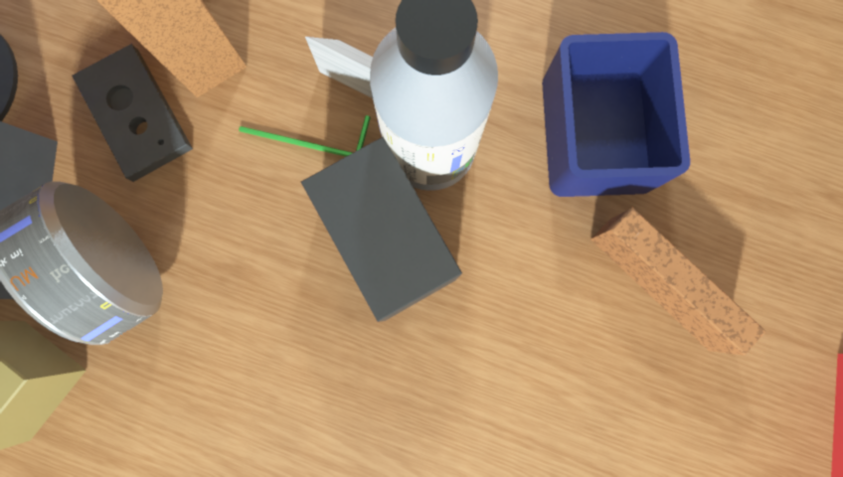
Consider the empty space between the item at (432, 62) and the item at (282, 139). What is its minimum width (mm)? 12 mm
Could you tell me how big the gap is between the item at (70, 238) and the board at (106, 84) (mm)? 22 mm
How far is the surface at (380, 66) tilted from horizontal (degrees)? 62°
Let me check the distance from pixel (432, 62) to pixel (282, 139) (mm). 167 mm
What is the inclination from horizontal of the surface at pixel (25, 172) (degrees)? 75°
